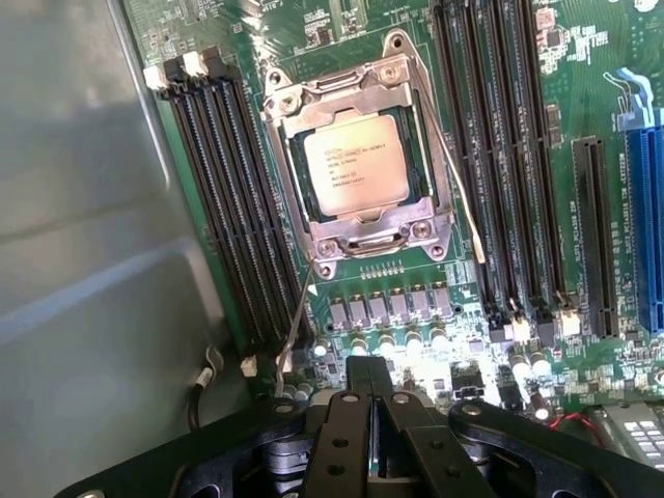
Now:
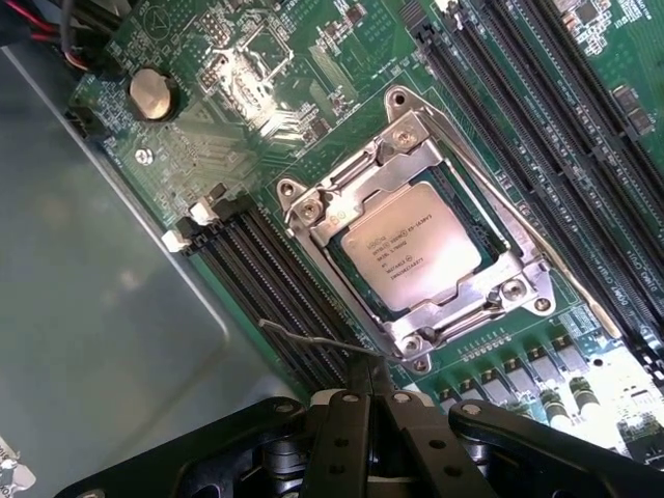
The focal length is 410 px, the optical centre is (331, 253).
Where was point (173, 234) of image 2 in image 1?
[157, 72]
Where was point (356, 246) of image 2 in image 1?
[315, 148]
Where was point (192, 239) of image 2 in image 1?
[173, 83]
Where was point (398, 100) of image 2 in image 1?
[396, 42]
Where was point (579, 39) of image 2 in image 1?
[540, 57]
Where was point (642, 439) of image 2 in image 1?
[464, 377]
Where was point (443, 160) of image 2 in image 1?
[411, 105]
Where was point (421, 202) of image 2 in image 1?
[381, 132]
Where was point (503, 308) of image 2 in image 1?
[408, 242]
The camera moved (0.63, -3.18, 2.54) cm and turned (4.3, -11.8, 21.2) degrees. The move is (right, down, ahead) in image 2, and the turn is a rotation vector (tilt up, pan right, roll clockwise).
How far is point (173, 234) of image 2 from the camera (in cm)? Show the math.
In image 1: (157, 72)
Lens distortion: small
Without the rotation = (157, 72) rotated by (-4.3, 11.8, -21.2) degrees = (209, 171)
Parallax in y = 171 - 234 = -63 px
Pixels from centre = 171 - 253 = -82 px
Depth = (focal length · move down - pixels from centre · move ahead) / parallax = (410 · (-3.18) - (-82) · 2.54) / (-63) = (-1303.8 - (-208.28)) / (-63) = -1095.52 / (-63) = 17.4 cm
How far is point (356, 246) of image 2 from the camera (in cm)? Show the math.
In image 1: (315, 148)
Lens distortion: small
Without the rotation = (315, 148) rotated by (-4.3, 11.8, -21.2) degrees = (367, 177)
Parallax in y = 177 - 246 = -69 px
Pixels from centre = 177 - 253 = -76 px
Depth = (focal length · move down - pixels from centre · move ahead) / parallax = (410 · (-3.18) - (-76) · 2.54) / (-69) = (-1303.8 - (-193.04)) / (-69) = -1110.76 / (-69) = 16.1 cm
